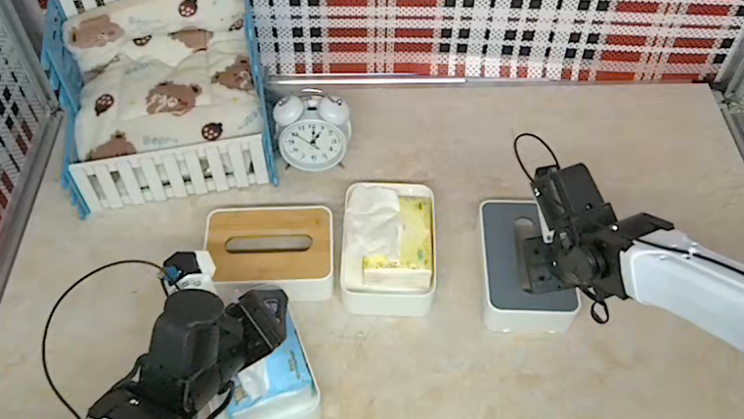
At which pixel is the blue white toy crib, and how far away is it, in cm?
(160, 92), 109.1 cm
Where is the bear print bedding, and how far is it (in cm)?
(156, 71), 113.3 cm
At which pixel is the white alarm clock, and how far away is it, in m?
(315, 128), 1.061 m
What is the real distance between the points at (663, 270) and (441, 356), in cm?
38.8
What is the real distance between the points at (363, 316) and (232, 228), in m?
0.22
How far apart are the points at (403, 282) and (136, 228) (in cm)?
41.2
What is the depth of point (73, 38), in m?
1.08
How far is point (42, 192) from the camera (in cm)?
110.4
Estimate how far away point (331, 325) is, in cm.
95.8
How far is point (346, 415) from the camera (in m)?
0.88
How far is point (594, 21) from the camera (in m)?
1.20
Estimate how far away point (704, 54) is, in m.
1.23
